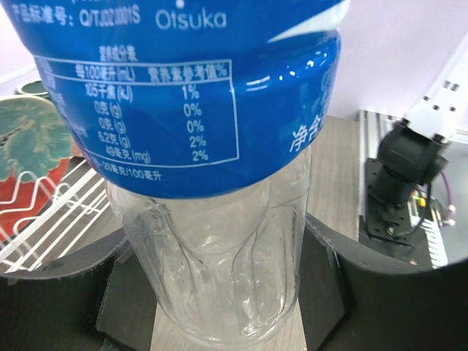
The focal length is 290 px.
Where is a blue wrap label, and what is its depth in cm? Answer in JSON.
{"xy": [187, 99], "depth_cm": 5.0}
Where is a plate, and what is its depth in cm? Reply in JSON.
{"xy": [34, 135], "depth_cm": 36.0}
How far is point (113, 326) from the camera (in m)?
0.079
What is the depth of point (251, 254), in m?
0.093
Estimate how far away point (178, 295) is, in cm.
10.0
